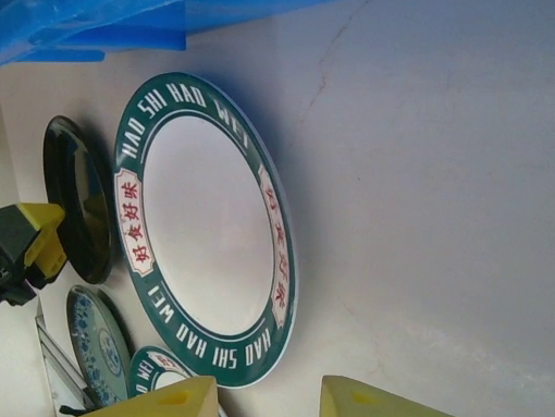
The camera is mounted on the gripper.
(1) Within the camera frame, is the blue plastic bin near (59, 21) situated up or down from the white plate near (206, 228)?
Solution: Up
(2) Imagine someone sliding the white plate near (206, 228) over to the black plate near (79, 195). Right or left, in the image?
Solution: Left
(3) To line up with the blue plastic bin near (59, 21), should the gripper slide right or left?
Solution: Left
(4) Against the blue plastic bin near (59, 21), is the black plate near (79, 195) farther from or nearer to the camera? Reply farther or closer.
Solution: Farther
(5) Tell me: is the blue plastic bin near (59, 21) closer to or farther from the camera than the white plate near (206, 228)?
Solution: Closer
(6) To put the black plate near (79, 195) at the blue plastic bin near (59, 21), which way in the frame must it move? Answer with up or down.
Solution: Up
